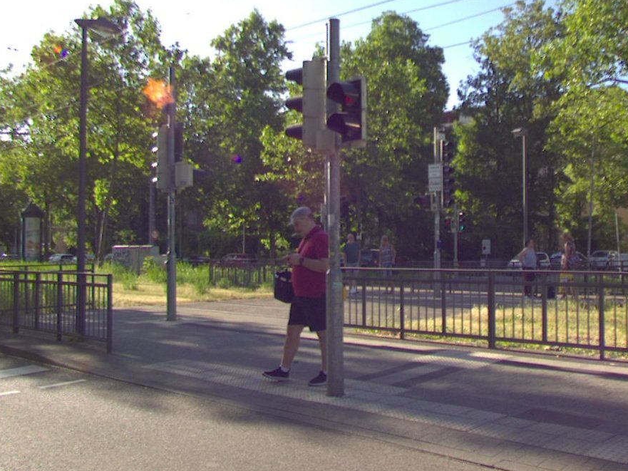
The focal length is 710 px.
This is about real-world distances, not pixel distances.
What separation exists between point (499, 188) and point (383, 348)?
149 feet

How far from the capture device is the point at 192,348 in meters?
10.6

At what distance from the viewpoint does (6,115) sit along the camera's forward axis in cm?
5113

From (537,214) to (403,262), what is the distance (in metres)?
11.6

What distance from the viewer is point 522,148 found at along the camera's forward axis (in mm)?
18999

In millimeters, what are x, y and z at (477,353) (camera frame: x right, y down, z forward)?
(2091, 1457, 8978)

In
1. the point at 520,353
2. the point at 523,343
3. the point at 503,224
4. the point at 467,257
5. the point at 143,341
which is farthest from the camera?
the point at 503,224

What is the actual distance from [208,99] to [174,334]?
35442 millimetres

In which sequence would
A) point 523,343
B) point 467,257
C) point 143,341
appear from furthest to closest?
1. point 467,257
2. point 143,341
3. point 523,343

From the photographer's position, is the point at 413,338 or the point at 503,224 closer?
the point at 413,338

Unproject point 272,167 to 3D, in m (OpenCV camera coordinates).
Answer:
(-1.99, -3.29, 35.23)

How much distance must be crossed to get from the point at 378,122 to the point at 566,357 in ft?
87.6

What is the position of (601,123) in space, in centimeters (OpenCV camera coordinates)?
(1153, -437, 2778)

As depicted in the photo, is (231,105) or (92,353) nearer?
(92,353)

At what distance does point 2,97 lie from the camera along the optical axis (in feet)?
196

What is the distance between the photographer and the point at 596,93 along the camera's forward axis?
28.6 meters

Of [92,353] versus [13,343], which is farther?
[13,343]

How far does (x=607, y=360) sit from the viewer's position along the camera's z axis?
8.06 m

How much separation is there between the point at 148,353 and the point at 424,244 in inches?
1693

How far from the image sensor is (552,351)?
817 centimetres

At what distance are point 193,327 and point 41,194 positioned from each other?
144ft

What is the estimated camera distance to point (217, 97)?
4603 centimetres

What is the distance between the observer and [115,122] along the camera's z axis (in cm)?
3262
